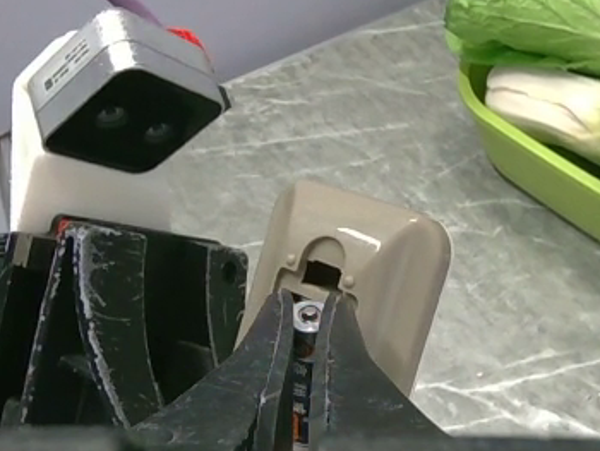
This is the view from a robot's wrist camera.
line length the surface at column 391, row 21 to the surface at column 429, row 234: 53.4 cm.
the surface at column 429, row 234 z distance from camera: 15.5 cm.
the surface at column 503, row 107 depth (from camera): 44.7 cm.
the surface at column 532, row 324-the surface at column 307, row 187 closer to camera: The surface at column 307, row 187.
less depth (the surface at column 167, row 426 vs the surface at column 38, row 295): The surface at column 167, row 426.
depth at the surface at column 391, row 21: 64.7 cm.
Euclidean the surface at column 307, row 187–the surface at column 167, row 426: 9.8 cm.
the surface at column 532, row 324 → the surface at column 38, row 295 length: 34.1 cm.
